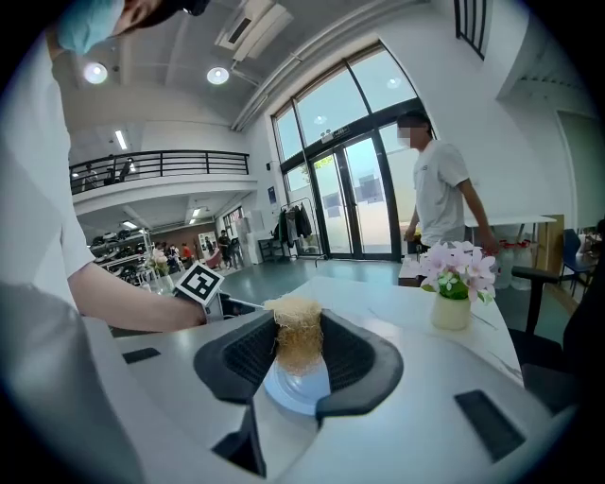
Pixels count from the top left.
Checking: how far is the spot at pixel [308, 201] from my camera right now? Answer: 3.30 m
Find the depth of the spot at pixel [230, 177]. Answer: 3.68 m
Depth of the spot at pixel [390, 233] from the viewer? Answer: 2.28 m
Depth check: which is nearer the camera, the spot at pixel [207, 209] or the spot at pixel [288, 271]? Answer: The spot at pixel [288, 271]
